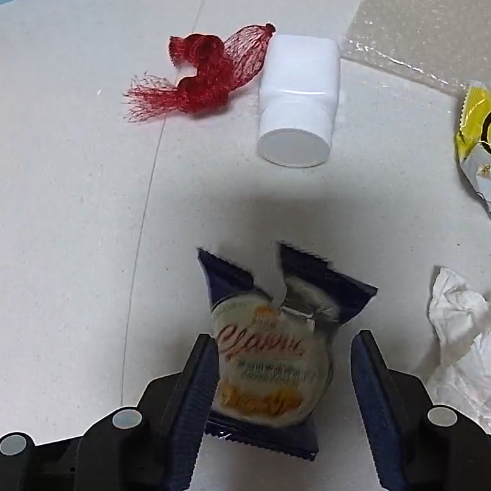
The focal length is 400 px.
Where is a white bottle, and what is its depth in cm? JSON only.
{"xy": [300, 100], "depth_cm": 18.2}
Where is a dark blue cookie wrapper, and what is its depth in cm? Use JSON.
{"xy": [271, 357], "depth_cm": 13.7}
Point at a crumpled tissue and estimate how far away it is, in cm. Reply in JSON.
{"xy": [470, 331], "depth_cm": 16.4}
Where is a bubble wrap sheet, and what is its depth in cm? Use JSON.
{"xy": [473, 36], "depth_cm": 25.6}
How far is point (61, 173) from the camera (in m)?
0.21
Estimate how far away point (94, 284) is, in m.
0.19
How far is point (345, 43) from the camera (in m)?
0.25
